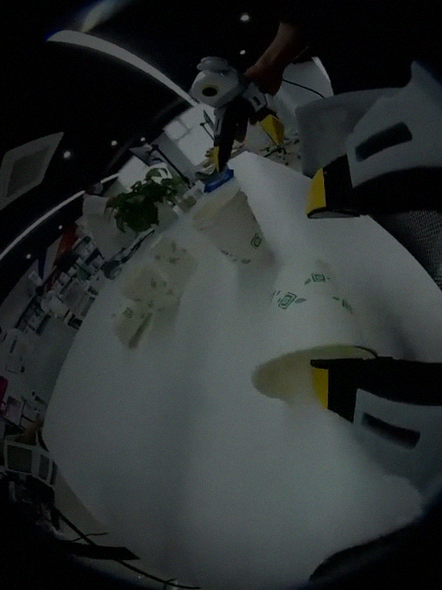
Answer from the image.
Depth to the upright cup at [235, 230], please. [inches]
8.2
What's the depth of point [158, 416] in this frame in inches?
7.2
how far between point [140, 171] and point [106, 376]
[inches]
245.5
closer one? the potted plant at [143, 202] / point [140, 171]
potted plant at [143, 202]
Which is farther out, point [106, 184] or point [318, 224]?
point [106, 184]
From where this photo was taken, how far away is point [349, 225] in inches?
7.6
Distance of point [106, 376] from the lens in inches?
12.6
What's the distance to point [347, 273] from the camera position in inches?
6.3
